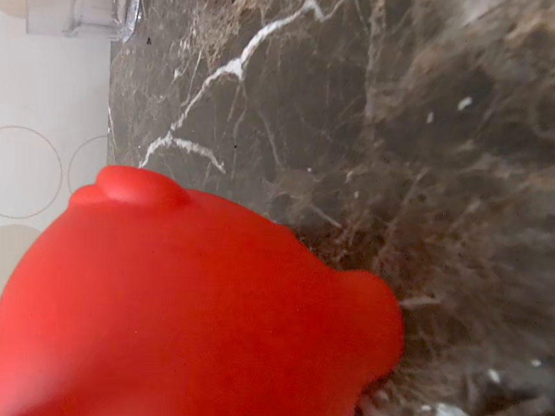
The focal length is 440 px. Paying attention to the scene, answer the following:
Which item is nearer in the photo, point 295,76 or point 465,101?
point 465,101

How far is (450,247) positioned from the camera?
0.11 metres

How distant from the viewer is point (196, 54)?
0.25 meters

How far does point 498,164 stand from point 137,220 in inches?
3.22

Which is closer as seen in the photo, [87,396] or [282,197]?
[87,396]

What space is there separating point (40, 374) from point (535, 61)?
11.9 centimetres

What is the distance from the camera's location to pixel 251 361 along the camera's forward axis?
0.298 ft

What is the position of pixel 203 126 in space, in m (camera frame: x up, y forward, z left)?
(0.042, 0.240, 0.043)

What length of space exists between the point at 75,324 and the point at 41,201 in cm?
48.6

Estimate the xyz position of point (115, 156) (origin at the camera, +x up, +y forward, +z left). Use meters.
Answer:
(0.050, 0.433, 0.172)

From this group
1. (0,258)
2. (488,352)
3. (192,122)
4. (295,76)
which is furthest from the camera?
(0,258)

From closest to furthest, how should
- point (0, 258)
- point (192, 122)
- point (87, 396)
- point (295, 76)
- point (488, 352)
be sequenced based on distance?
1. point (87, 396)
2. point (488, 352)
3. point (295, 76)
4. point (192, 122)
5. point (0, 258)

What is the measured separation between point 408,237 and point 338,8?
76 mm

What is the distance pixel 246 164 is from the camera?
19.9cm

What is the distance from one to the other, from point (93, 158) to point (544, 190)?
52.6cm

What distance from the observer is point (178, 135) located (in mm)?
275

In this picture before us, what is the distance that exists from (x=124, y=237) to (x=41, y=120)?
486 millimetres

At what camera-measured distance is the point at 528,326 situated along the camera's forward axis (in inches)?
3.90

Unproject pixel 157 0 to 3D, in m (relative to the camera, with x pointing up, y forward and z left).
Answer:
(0.146, 0.321, 0.092)

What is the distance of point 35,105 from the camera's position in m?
0.49

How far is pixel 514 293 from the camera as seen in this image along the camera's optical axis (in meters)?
0.10

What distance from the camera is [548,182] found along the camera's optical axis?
9.8 cm
